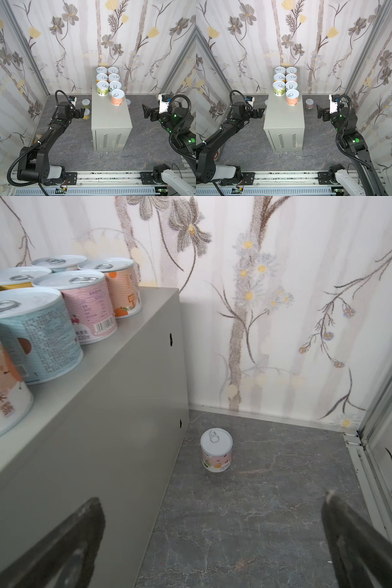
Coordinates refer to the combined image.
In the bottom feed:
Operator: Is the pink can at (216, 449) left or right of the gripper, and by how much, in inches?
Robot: right by 0.5 in
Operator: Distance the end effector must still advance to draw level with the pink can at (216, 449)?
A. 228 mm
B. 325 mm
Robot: B
